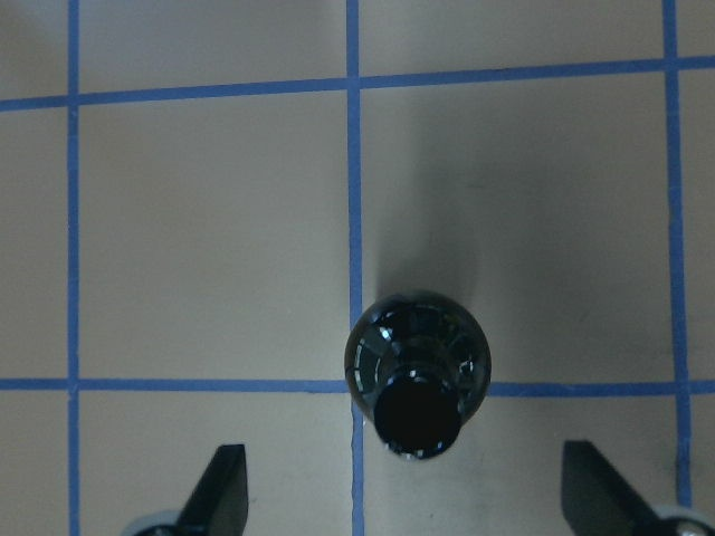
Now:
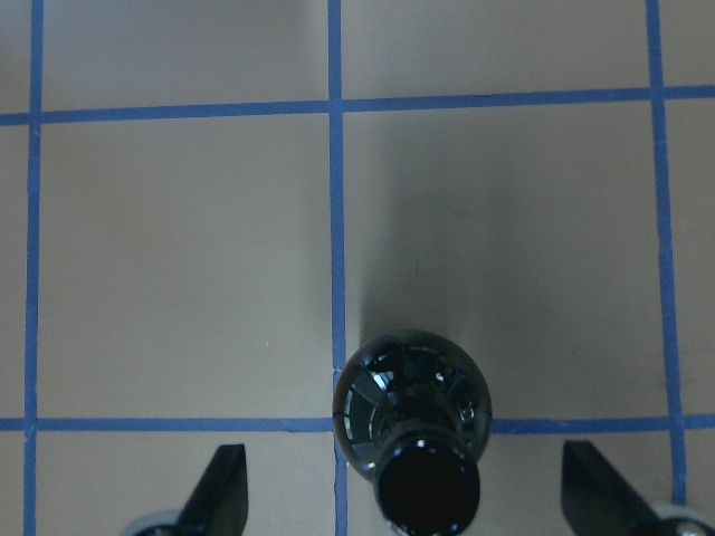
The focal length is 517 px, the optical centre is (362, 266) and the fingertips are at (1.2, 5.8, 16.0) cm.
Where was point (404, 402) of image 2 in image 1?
[406, 351]
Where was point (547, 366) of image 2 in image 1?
[556, 333]
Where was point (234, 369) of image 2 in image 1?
[258, 334]
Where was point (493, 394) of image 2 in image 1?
[497, 355]
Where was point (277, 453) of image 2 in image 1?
[298, 412]
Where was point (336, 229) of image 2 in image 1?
[354, 202]
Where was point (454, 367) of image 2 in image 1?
[456, 325]
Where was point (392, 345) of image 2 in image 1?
[400, 303]
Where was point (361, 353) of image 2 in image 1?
[371, 311]
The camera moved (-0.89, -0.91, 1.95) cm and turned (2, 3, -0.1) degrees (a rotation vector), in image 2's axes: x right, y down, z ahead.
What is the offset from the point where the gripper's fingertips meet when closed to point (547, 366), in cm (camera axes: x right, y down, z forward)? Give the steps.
Same point in image 1: (556, 333)
Lens distortion: small
Corrected for the turn = (556, 333) rotated by (-2, -3, 0.1) degrees = (526, 350)
Shift in x = 526 − 547 = -21 px
Pixels from centre = 526 − 362 = 164 px
Depth = (focal length × move right − pixels from centre × move ahead) / shift = (517 × (-0.89) − 164 × 1.95) / (-21) = (-460.13 − 319.8) / (-21) = -779.93 / (-21) = 37.1 cm
Right of the camera = (x − centre x) × depth / focal length = (547 − 362) × 37.1 / 517 = 13.3 cm
Down from the camera = (y − centre y) × depth / focal length = (366 − 266) × 37.1 / 517 = 7.2 cm
From the fingertips = (right, down, depth) − fingertips = (13.3, 7.2, 37.1) − (1.2, 5.8, 16.0) = (12.1, 1.4, 21.1) cm
Between the fingers? no
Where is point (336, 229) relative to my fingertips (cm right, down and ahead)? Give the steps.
Same point in image 1: (354, 202)
Lens distortion: small
Corrected for the turn = (354, 202) rotated by (-2, -3, 0.1) degrees = (327, 220)
Shift in x = 327 − 336 = -9 px, too small to triangulate
Depth ≈ 38.9 cm
Right of the camera = (x − centre x) × depth / focal length = (336 − 362) × 38.9 / 517 = -2.0 cm
Down from the camera = (y − centre y) × depth / focal length = (229 − 266) × 38.9 / 517 = -2.8 cm
From the fingertips = (right, down, depth) − fingertips = (-2.0, -2.8, 38.9) − (1.2, 5.8, 16.0) = (-3.2, -8.6, 22.9) cm
Between the fingers? no
